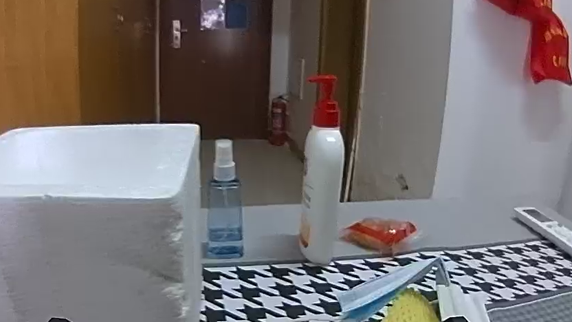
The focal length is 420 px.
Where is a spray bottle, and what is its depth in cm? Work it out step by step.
Pixel: (323, 173)
Edge pixels: (317, 262), (329, 75)
Span in pixels = sqrt((329 - 317)^2 + (262 - 75)^2) = 187 px
Actual span: about 19.9 cm
Distance = focal length * actual span / span in pixels = 420 * 19.9 / 187 = 44.7 cm
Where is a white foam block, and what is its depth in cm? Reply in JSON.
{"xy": [79, 226], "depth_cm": 20.2}
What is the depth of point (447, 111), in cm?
138.9
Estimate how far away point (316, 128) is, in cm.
43.2
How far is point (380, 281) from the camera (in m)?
0.305
